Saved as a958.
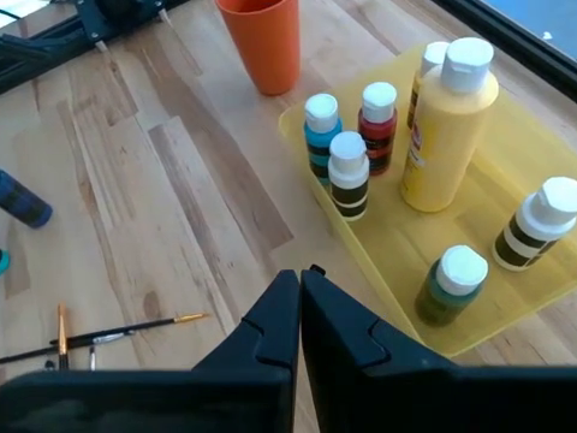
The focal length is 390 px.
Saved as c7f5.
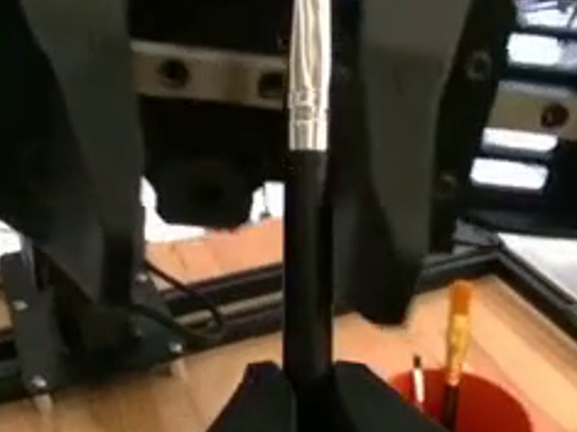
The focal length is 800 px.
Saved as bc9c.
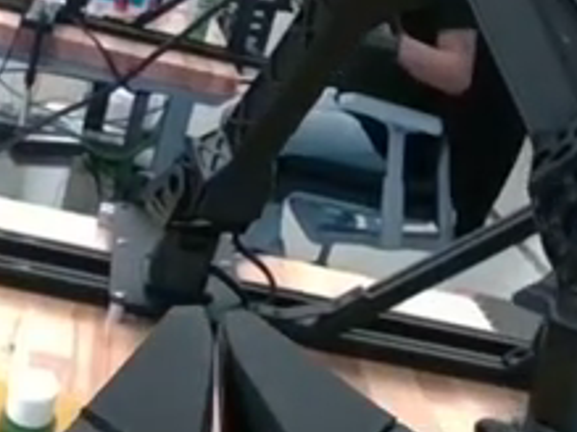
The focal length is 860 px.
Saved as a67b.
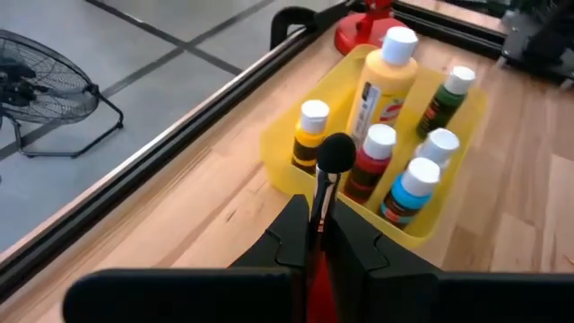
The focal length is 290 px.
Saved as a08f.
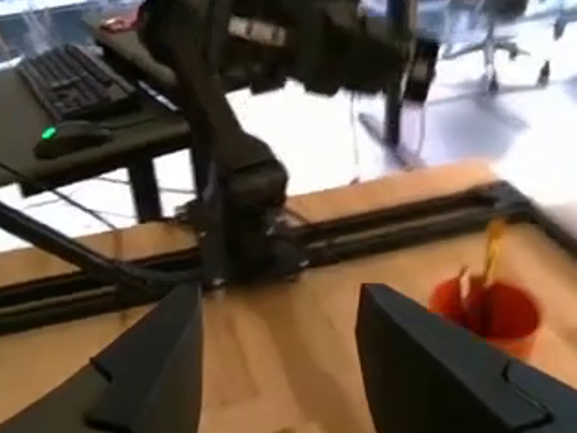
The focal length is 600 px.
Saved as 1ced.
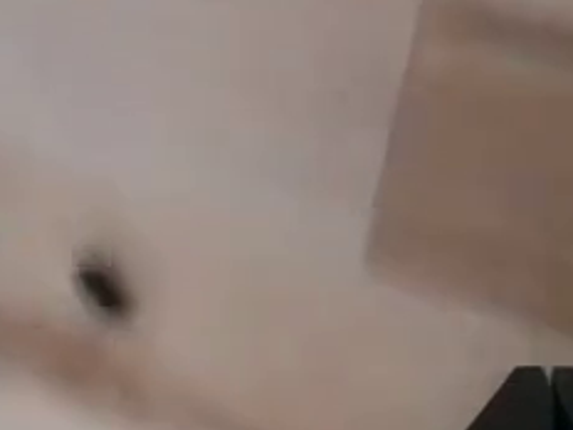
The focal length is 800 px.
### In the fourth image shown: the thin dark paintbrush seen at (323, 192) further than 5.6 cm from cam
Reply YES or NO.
YES

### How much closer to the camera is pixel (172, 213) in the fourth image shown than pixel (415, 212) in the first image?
7 cm

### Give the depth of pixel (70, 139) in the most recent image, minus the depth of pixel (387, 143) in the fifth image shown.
-283 cm

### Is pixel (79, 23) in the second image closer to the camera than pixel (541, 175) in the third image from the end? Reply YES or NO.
YES

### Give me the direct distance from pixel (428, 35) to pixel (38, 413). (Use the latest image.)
about 10 cm

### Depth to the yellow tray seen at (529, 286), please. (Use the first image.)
about 33 cm

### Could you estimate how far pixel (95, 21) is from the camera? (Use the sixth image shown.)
about 11 cm

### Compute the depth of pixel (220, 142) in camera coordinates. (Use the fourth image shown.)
about 38 cm

